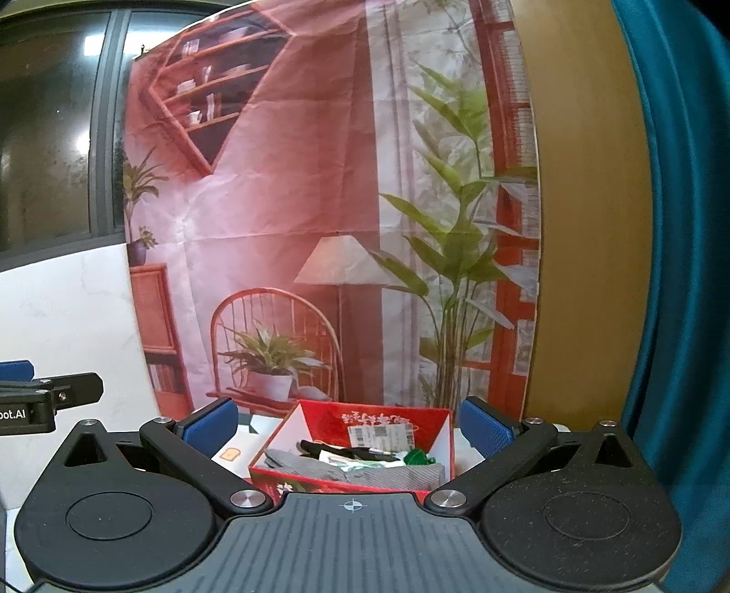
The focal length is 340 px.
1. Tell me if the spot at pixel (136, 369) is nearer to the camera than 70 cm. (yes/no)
no
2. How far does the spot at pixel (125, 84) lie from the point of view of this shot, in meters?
approx. 1.072 m
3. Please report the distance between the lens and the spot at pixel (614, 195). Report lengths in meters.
approx. 0.595 m
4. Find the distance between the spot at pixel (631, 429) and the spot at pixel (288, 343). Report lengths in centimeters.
approx. 94.3 cm
